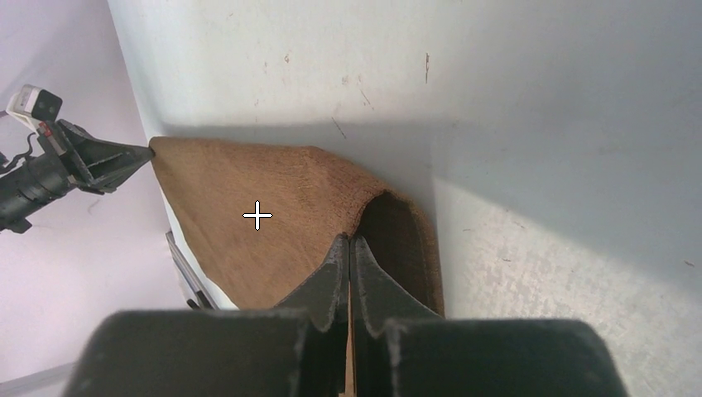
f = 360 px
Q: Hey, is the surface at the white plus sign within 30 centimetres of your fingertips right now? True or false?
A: True.
